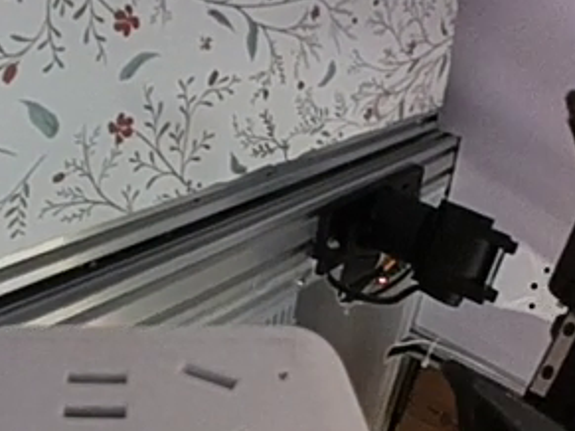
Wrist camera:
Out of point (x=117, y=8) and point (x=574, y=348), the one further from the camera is point (x=117, y=8).
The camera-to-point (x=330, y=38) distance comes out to 52.9cm.
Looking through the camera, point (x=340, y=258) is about 64.6cm away.
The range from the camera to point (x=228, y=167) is 47.6cm.
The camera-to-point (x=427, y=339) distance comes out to 94.0cm.
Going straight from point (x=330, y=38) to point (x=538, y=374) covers 34.1cm.
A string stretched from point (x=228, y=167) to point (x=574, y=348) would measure 28.5cm.
